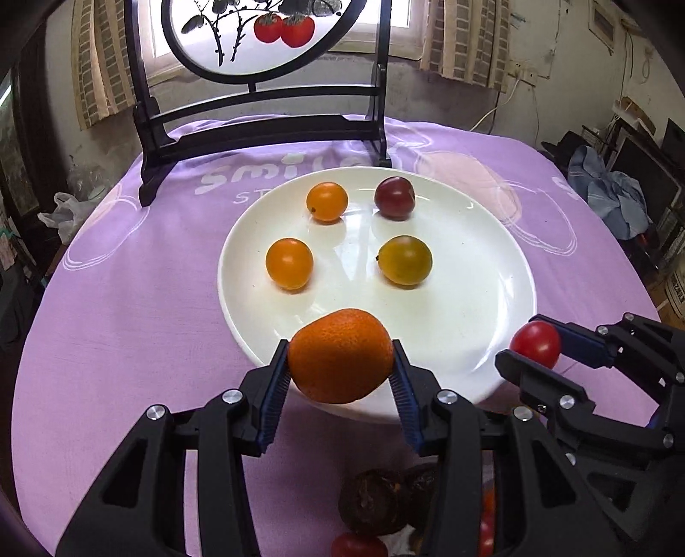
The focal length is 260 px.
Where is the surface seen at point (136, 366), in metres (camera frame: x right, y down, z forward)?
(-0.159, 0.066, 0.154)

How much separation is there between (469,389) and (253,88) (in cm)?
39.5

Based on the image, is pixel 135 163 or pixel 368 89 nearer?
pixel 368 89

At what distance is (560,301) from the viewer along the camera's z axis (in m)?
0.204

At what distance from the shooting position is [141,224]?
0.255 m

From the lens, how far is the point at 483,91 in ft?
2.348

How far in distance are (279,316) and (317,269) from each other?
5.3cm

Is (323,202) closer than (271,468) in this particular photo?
No

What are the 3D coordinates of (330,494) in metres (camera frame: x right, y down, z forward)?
(-0.005, 0.124, 0.118)

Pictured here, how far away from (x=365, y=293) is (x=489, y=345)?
0.343 ft

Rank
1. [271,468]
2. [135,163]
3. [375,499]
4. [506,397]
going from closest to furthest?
[375,499] → [271,468] → [506,397] → [135,163]

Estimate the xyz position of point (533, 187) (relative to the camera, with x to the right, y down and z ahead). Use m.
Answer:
(0.316, -0.153, 0.321)

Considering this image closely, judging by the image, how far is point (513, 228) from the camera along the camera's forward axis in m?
0.264

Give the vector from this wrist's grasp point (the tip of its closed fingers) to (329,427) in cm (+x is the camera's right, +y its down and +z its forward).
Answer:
(-0.6, 5.4, 1.4)

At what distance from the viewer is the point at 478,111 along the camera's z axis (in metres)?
0.793

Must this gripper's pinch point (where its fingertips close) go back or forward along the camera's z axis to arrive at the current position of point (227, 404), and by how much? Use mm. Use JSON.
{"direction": "back", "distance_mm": 59}

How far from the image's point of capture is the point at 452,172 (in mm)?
324

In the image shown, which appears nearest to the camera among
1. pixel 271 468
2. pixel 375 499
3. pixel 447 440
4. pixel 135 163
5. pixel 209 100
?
pixel 447 440

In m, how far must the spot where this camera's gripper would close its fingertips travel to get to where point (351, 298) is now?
0.072

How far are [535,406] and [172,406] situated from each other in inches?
8.38

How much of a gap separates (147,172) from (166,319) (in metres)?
0.257

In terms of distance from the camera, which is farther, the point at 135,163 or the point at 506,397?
the point at 135,163

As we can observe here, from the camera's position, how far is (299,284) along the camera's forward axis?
0.626 feet

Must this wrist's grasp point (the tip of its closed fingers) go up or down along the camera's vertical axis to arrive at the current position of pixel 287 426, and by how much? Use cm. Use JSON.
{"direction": "down", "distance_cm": 5.4}

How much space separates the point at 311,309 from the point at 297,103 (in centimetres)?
91.2

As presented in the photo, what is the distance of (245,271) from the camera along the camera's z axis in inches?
7.78

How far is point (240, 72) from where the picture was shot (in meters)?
0.245
